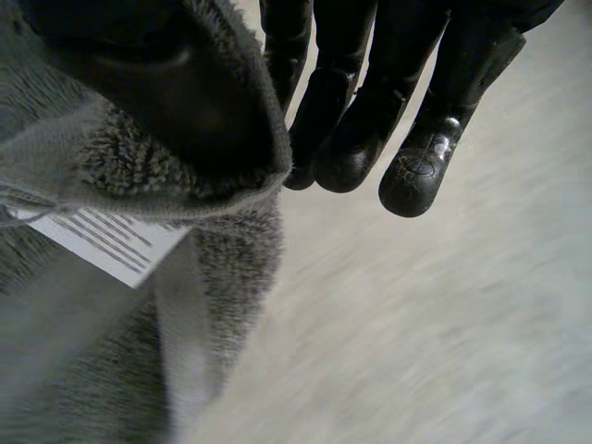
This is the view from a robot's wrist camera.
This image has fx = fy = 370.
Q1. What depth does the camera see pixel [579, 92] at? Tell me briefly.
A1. Roughly 73.2 cm from the viewpoint.

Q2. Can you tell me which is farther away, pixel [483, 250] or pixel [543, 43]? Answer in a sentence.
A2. Pixel [543, 43] is more distant.

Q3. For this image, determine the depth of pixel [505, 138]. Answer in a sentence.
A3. I'd say 68.7 cm.

